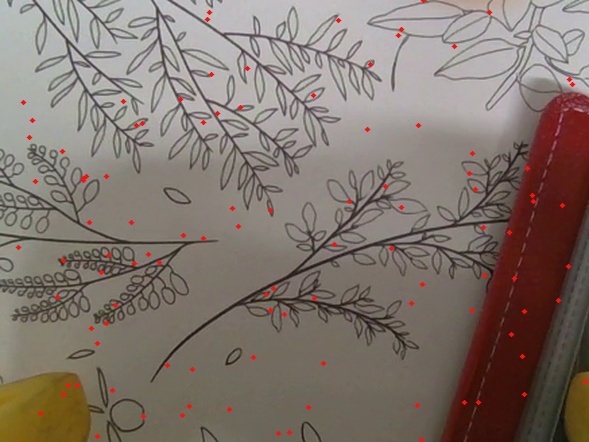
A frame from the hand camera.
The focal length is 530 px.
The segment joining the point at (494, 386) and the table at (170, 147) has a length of 3 inches.
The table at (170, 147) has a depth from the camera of 4 inches.
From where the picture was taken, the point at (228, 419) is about 4 inches away.
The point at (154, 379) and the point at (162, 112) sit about 2 inches from each other.
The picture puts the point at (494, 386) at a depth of 4 inches.
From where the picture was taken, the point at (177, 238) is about 4 inches away.
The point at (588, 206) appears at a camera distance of 4 inches.
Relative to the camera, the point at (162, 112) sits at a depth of 4 inches.
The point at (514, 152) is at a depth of 4 inches.
